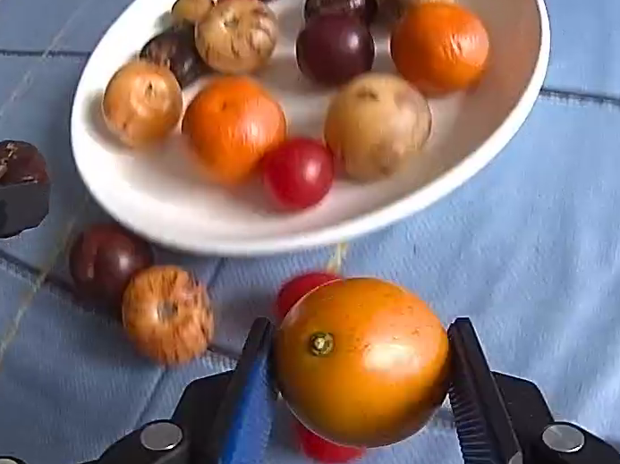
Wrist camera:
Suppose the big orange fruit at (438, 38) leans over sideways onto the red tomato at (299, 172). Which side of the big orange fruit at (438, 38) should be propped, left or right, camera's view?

Left

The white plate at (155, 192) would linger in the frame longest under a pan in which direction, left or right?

Left

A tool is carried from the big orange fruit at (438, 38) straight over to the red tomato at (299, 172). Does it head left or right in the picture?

Left

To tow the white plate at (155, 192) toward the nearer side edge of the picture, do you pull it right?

No

